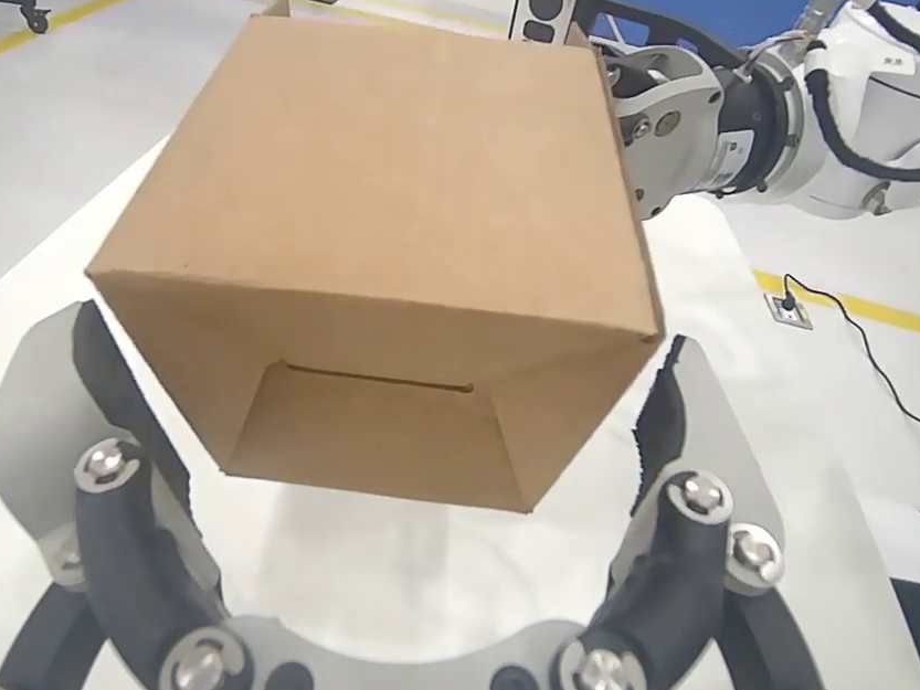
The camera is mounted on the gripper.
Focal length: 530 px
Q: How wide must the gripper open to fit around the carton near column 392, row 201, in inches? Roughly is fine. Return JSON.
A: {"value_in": 3}
